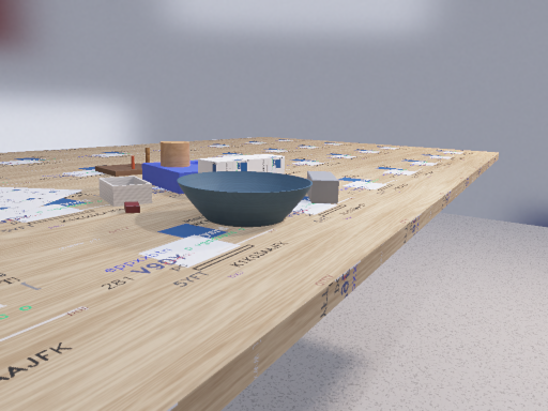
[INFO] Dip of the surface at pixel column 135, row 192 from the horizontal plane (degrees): 90°
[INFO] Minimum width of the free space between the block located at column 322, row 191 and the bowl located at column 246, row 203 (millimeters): 53 millimeters
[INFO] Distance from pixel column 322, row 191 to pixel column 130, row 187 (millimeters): 279 millimeters
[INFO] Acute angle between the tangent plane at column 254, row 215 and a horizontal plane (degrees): 51°
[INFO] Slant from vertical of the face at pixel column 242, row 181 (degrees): 33°
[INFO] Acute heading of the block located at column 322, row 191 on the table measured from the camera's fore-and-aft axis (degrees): 0°
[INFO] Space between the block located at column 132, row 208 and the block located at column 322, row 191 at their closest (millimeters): 249 millimeters
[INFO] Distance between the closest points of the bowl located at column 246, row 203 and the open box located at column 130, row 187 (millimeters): 70 millimeters
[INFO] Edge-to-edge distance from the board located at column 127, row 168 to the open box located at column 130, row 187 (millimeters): 190 millimeters
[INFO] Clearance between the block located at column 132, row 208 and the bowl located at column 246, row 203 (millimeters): 63 millimeters
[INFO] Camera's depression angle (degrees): 12°
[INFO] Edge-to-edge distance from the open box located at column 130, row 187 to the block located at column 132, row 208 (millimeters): 20 millimeters
